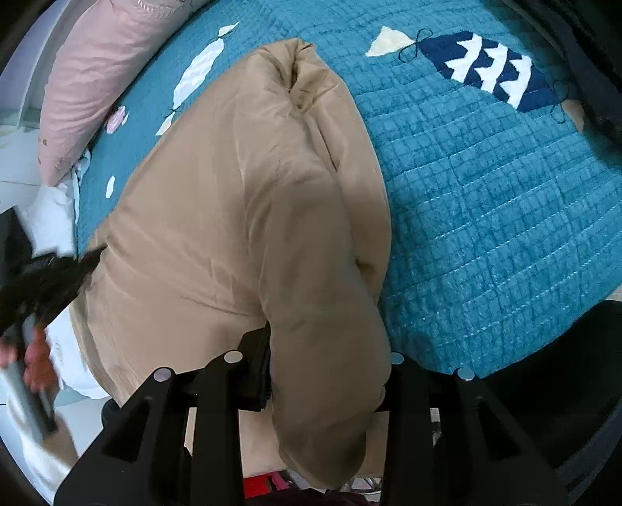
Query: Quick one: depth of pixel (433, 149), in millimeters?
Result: 106 mm
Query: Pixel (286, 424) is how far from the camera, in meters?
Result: 0.063 m
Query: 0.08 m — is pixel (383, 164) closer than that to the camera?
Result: No
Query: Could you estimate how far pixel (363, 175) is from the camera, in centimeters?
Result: 10.4 cm
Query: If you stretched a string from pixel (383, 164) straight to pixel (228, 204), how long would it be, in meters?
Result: 0.088 m
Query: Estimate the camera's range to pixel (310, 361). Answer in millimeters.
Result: 68 mm
